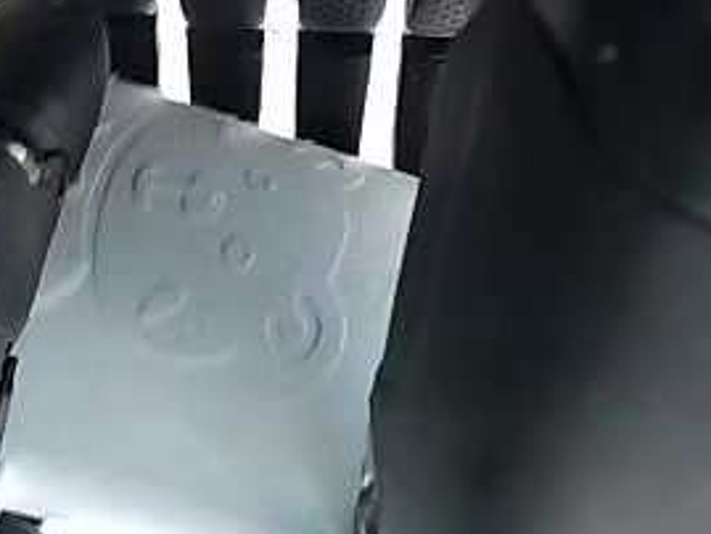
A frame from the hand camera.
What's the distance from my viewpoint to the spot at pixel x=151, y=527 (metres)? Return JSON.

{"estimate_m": 0.103}

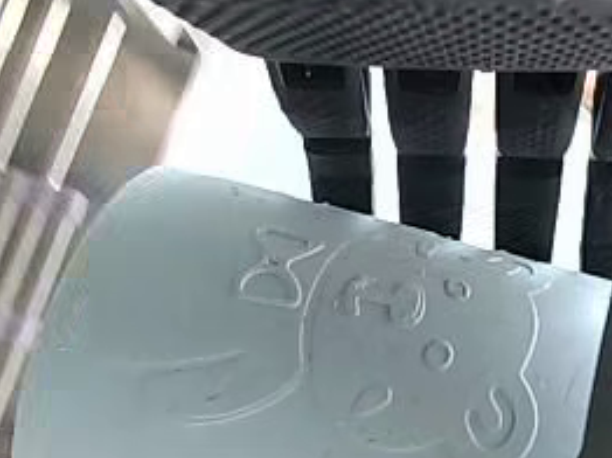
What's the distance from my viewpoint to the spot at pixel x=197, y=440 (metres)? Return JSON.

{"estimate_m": 0.111}

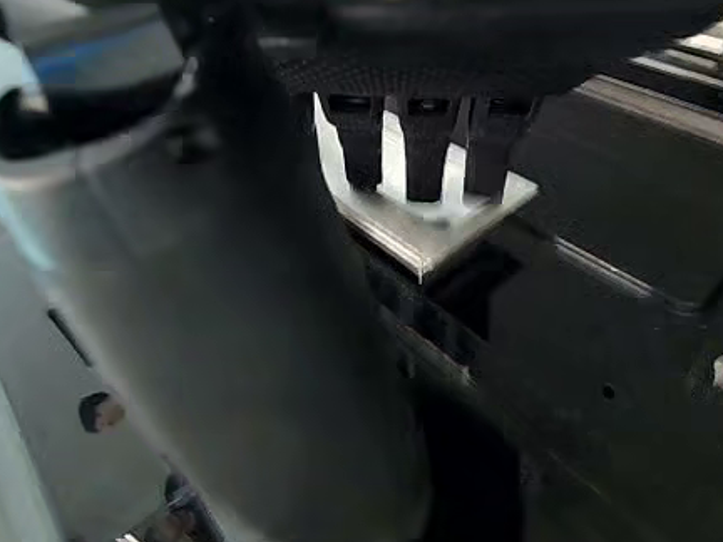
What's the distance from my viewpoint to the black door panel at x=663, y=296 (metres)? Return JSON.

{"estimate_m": 0.181}

